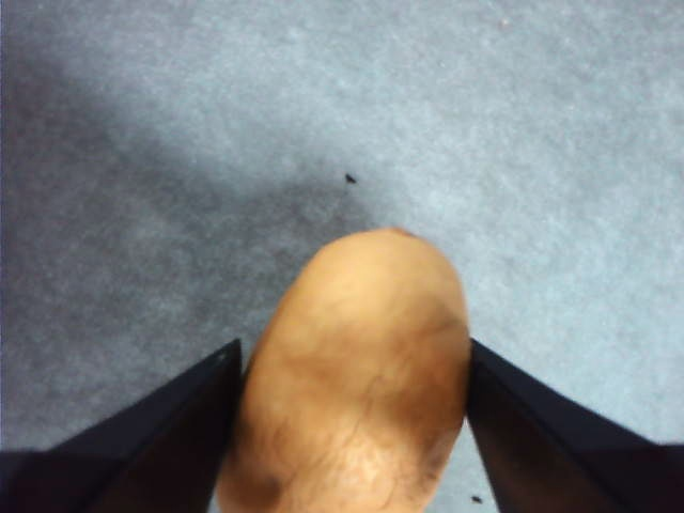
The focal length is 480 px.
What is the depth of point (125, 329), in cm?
14.8
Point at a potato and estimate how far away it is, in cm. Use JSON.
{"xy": [350, 419], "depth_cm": 9.3}
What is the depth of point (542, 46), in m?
0.160
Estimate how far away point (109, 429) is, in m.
0.085
